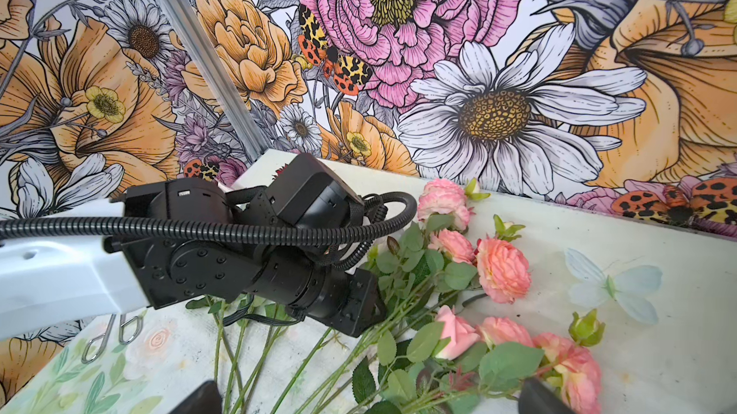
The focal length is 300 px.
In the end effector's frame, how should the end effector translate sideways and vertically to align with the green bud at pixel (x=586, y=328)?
22.3 cm right, 14.1 cm down

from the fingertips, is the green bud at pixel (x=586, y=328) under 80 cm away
yes

